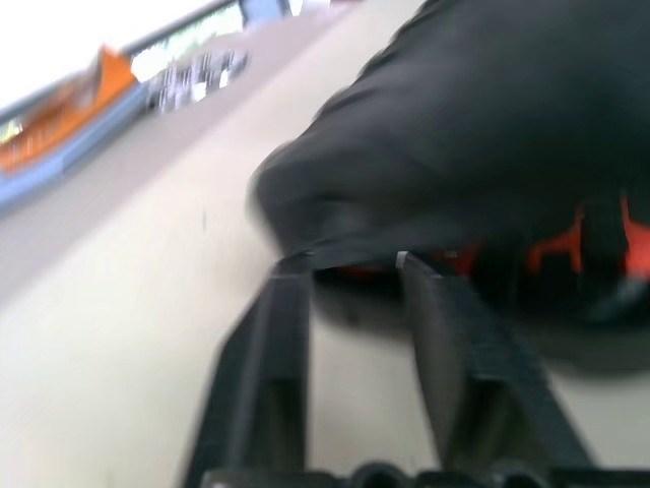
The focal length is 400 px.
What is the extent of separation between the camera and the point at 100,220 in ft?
0.921

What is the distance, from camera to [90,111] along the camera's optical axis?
0.426 m

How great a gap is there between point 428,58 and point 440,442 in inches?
3.67

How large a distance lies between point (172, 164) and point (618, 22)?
0.985 ft

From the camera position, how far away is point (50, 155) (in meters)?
0.388

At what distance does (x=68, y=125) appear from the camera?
1.341 feet

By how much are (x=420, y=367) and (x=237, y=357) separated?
0.035 metres

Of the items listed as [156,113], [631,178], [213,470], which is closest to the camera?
[213,470]

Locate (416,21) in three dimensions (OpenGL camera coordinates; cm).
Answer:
(2.9, 6.9, -12.3)

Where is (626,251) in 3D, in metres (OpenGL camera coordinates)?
(0.069, -0.001, -0.091)

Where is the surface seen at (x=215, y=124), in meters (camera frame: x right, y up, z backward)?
(-0.100, 0.112, -0.368)

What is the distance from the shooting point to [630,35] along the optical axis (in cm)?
8.8

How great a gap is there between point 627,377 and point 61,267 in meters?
0.278

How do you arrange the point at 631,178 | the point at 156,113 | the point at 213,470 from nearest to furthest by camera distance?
1. the point at 213,470
2. the point at 631,178
3. the point at 156,113

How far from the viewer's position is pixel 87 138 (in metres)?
0.412

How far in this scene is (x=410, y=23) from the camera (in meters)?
0.124

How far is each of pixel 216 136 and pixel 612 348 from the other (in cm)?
31.9

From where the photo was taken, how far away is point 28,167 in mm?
377

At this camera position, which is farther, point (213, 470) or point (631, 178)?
point (631, 178)

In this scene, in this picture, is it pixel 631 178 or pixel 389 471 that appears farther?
pixel 631 178

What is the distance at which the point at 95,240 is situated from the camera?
25.8cm

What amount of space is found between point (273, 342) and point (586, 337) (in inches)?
2.89
